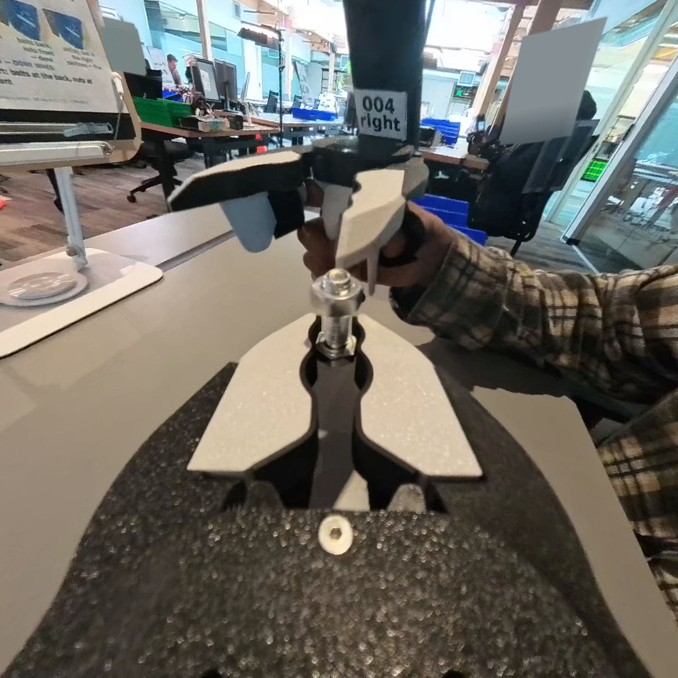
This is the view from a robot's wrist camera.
In terms of distance from the camera, by what margin does the grey table at (147, 385) exceed the steel nut at (337, 297)? Reply in plain English.
Just about 181 millimetres.
Is the steel bolt at (334, 330) at a shallower depth than the surface at (119, 326)? True or false?
true
Please estimate how far the surface at (519, 326) lies from the steel nut at (337, 297). Reply in plain English.
Somewhere around 278 millimetres.
Estimate, in the real 3D scene, the distance from the surface at (114, 426) to the steel bolt at (334, 330). Reply in plain English.
My estimate is 240 millimetres.
how far away is the surface at (463, 2) from the camera in this shot
Reply in plain English.
About 4705 millimetres.
quick q: the surface at (640, 193) under 1400 millimetres from the cam? True or false?
false
For the surface at (114, 426) and the surface at (129, 586), how much farther from the camera is the first? Reply in plain English.
By about 193 millimetres.
How much is the distance from the surface at (119, 326) to the grey table at (147, 385)? Reply in plain English.
I'd say 109 millimetres.
